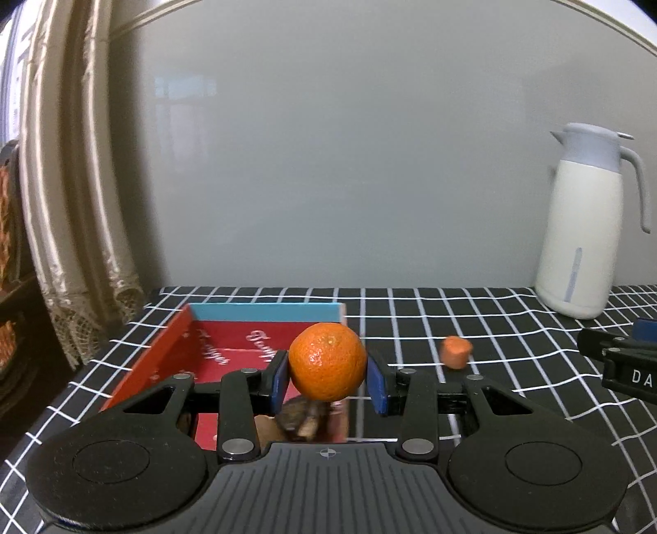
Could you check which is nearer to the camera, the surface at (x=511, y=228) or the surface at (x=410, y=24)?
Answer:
The surface at (x=410, y=24).
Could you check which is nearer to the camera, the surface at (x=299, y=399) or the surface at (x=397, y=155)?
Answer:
The surface at (x=299, y=399).
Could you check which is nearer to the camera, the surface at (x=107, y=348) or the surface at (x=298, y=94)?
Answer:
The surface at (x=107, y=348).
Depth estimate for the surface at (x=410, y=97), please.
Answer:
370 mm.
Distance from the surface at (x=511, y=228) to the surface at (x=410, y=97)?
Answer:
254 mm.
